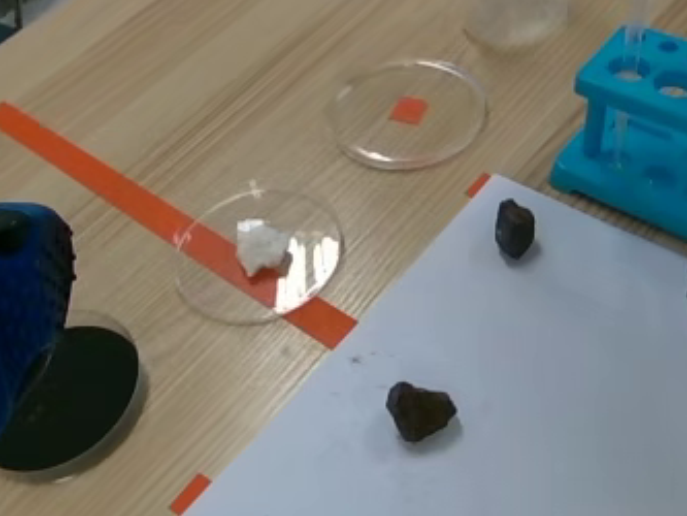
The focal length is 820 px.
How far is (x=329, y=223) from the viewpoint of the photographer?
437mm

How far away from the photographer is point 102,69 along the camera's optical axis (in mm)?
558

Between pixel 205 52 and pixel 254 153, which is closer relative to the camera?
pixel 254 153

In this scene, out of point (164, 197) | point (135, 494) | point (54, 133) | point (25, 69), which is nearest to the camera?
point (135, 494)

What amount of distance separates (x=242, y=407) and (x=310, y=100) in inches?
8.43

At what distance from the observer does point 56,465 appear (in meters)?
0.36

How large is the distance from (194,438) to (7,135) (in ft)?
0.91

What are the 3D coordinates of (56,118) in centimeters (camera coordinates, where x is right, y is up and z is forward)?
(-19.1, 9.3, 53.1)

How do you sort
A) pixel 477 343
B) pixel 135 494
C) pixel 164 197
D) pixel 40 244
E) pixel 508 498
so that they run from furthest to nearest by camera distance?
pixel 164 197 → pixel 477 343 → pixel 135 494 → pixel 508 498 → pixel 40 244

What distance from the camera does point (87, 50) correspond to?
0.57 metres

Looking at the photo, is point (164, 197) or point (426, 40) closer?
point (164, 197)

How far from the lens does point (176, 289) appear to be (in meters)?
0.42

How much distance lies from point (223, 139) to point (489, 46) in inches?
6.97

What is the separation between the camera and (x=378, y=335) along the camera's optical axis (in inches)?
15.22

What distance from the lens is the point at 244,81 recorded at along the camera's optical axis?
52.6 centimetres

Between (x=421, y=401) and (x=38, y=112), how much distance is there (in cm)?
34.8

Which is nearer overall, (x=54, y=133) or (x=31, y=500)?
(x=31, y=500)

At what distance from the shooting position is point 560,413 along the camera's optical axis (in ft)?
1.14

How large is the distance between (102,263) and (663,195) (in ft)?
0.96

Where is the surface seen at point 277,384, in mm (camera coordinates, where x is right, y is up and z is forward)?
(-31, -59, 377)

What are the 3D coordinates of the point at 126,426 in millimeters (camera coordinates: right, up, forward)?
(-101, -78, 374)

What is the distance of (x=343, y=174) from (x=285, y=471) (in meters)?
0.18

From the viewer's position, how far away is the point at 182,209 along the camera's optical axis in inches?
18.08
